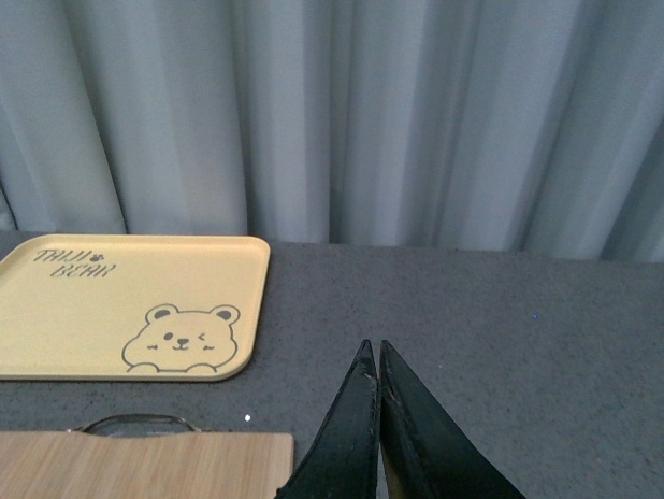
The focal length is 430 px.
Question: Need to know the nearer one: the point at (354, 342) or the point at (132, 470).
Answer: The point at (132, 470).

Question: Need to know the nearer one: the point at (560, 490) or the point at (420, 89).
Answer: The point at (560, 490).

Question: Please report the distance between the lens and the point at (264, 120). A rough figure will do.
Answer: 49 cm.

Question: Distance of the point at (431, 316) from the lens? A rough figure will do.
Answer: 45 cm.

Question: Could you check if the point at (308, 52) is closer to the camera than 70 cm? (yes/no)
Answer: Yes.

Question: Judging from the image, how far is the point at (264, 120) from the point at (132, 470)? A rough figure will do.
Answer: 37 cm.

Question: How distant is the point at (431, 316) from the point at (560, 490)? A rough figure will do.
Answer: 19 cm.

